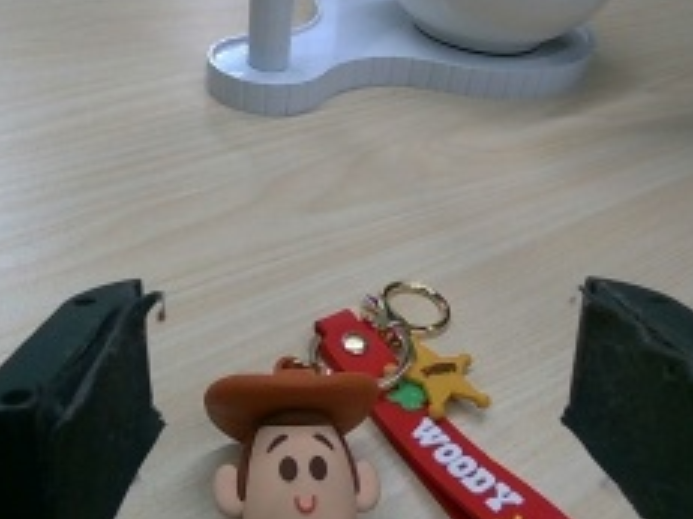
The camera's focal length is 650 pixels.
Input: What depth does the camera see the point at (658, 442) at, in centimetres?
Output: Depth: 8.0 centimetres.
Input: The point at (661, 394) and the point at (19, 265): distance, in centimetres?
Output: The distance is about 18.6 centimetres.
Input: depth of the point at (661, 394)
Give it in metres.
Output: The point at (661, 394) sits about 0.080 metres away.
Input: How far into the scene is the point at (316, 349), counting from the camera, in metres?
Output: The depth is 0.186 metres.
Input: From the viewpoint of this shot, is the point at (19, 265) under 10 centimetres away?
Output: Nope.
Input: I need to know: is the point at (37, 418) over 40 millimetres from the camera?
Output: Yep.
